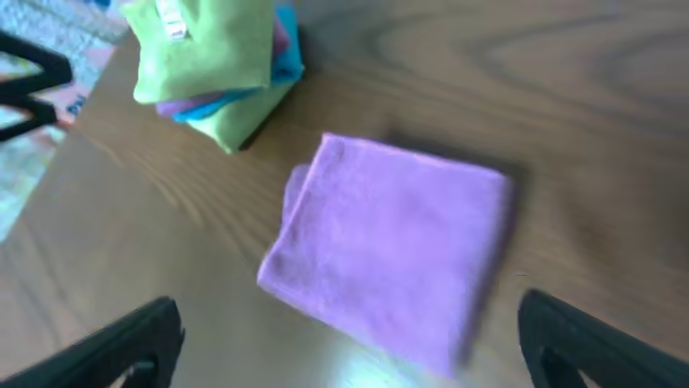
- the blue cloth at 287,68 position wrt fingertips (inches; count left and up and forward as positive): (2.3, 1.5, 12.2)
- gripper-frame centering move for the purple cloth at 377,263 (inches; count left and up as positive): (-0.9, -2.7)
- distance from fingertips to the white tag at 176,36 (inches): 14.2
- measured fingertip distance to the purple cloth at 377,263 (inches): 5.5
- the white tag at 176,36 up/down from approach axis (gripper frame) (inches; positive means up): 2.7
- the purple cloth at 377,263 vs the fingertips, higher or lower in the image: higher
